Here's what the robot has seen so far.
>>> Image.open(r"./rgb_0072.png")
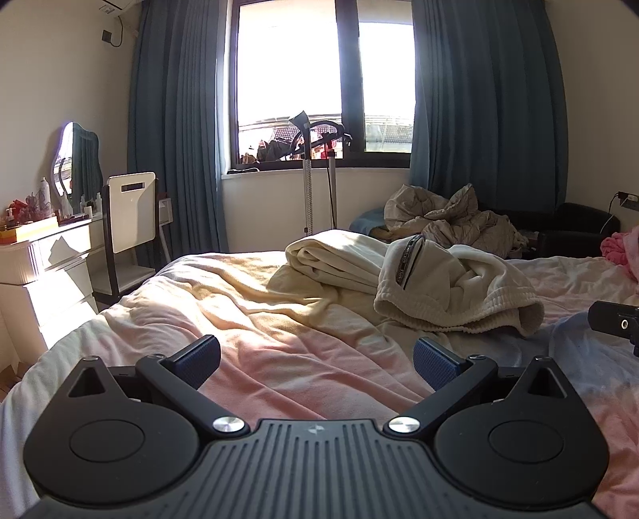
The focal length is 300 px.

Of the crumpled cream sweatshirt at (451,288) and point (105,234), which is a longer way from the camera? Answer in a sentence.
Between the crumpled cream sweatshirt at (451,288) and point (105,234), the object deeper in the scene is point (105,234).
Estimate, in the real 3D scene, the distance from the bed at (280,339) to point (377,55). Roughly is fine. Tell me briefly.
Straight-line distance, the bed at (280,339) to point (377,55): 2.0 metres.
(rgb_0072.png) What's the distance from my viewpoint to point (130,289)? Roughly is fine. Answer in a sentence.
Measured from the camera, point (130,289) is 1.2 metres away.
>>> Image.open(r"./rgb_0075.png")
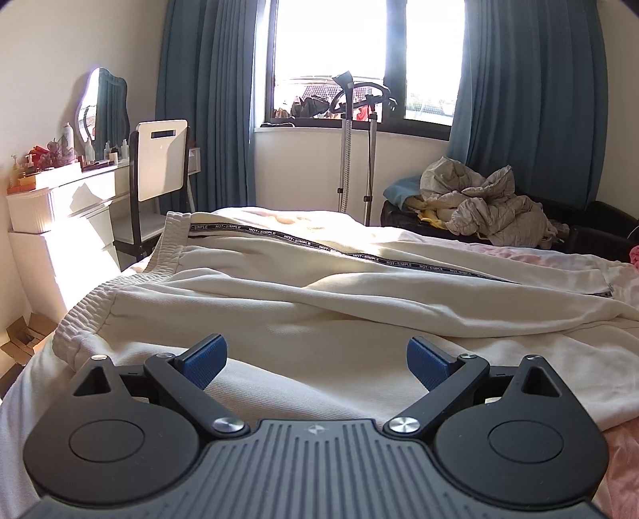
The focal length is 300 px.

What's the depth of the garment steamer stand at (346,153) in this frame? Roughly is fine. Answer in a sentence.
The camera depth at the garment steamer stand at (346,153) is 1.4 metres.
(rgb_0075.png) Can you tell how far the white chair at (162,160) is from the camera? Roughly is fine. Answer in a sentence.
The white chair at (162,160) is at a depth of 1.1 metres.
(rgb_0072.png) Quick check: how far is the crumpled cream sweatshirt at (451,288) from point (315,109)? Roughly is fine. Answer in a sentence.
The distance of the crumpled cream sweatshirt at (451,288) from point (315,109) is about 1.7 metres.
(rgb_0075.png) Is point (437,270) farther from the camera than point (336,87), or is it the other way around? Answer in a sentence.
Depth comparison of point (437,270) and point (336,87): the farther is point (336,87).
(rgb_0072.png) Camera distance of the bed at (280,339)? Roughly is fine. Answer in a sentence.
The camera sees the bed at (280,339) at a depth of 0.4 metres.
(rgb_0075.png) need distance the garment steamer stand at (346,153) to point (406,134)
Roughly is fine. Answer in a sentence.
As the crow flies, the garment steamer stand at (346,153) to point (406,134) is 0.5 metres.
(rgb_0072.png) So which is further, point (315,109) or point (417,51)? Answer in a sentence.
Between point (315,109) and point (417,51), the greater distance from the camera belongs to point (315,109).
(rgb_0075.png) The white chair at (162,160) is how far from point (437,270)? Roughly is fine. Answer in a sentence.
The vector from point (437,270) to the white chair at (162,160) has a length of 1.2 metres.
